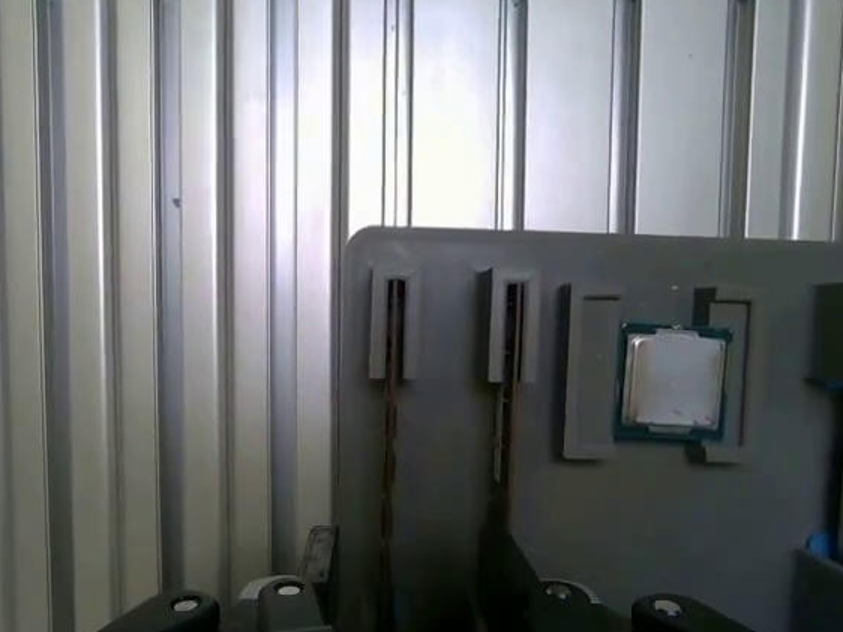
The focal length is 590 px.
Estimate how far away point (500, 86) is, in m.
0.203
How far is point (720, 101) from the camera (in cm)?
20.3
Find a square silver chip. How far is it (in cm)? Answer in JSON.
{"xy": [672, 365], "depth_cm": 18.8}
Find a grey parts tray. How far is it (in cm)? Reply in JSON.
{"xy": [702, 520], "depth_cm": 20.4}
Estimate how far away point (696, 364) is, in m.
0.188
